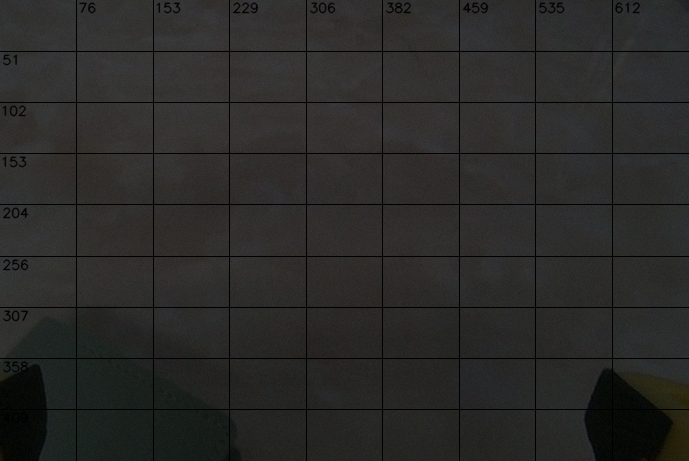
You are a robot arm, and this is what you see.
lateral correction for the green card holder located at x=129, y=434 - Left
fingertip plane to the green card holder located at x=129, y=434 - 4.6 centimeters
